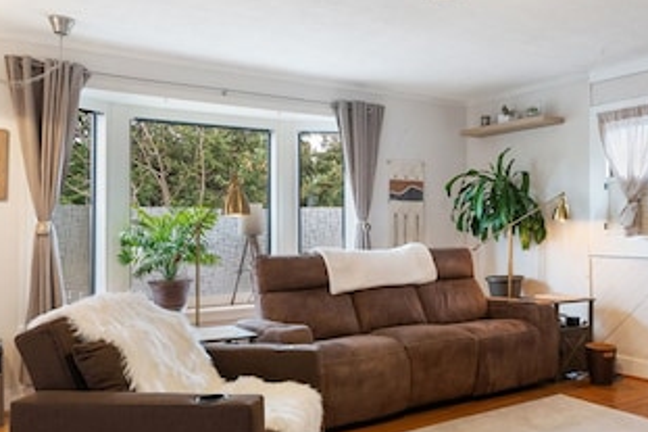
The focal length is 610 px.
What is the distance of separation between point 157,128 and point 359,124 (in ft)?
5.54

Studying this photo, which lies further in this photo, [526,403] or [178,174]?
[178,174]

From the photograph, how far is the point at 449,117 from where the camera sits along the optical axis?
6.27m

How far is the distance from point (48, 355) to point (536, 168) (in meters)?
4.44

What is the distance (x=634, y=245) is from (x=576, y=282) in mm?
691

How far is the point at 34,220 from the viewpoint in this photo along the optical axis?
458 centimetres

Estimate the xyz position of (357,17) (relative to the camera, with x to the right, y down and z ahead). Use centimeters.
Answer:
(23, -121, 390)

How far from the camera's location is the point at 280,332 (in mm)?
3605

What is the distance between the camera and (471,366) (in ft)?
13.4

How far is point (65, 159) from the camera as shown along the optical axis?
4.62 meters

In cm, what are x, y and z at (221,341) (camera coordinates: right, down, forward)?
(-54, 70, 353)

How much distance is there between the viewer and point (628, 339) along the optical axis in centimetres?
463

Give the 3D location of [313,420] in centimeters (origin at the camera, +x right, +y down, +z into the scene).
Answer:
(-3, 87, 260)

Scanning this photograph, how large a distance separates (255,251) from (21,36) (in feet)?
7.40

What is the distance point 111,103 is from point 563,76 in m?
3.71

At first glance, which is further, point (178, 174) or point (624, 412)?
point (178, 174)

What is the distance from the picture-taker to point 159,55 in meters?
4.95

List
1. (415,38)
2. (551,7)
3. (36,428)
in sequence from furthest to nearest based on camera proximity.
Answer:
(415,38) > (551,7) > (36,428)

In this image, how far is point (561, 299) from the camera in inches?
182

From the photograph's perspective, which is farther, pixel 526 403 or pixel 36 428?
pixel 526 403

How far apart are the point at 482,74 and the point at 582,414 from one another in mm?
2950

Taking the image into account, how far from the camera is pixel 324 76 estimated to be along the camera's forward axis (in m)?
5.45

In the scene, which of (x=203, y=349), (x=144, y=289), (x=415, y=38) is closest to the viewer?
(x=203, y=349)
